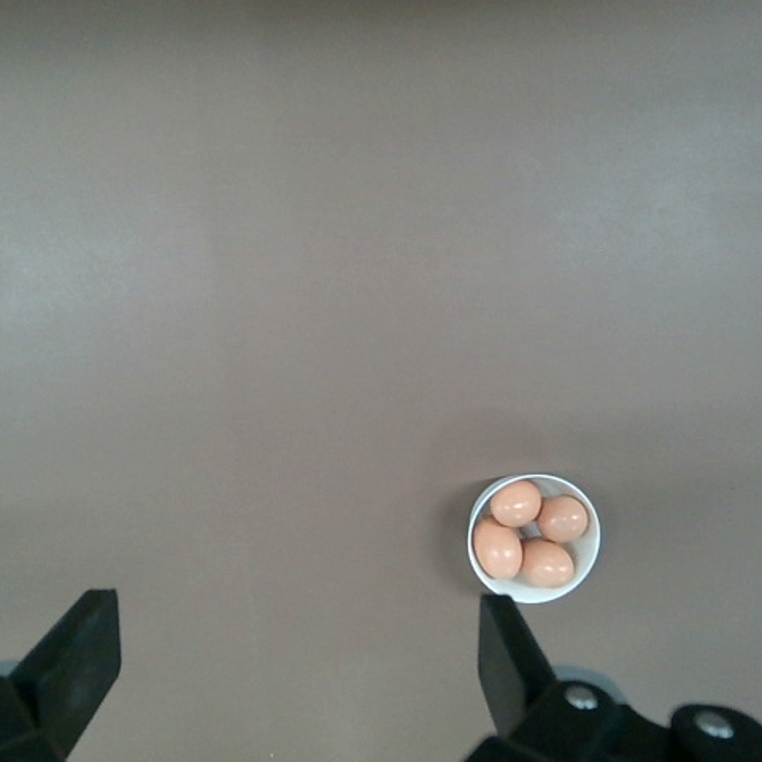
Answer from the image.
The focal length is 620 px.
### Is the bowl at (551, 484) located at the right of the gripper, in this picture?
Yes

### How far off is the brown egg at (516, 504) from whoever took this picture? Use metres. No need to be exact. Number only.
0.54

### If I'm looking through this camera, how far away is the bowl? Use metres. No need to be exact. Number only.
0.56

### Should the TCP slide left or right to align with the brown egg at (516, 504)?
right

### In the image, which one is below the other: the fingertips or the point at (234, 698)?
The point at (234, 698)

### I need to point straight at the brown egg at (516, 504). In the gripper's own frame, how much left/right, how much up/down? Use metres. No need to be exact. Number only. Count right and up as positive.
(0.16, -0.09)

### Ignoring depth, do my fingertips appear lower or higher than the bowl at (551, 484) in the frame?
Lower

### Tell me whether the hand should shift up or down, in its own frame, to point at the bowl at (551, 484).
down

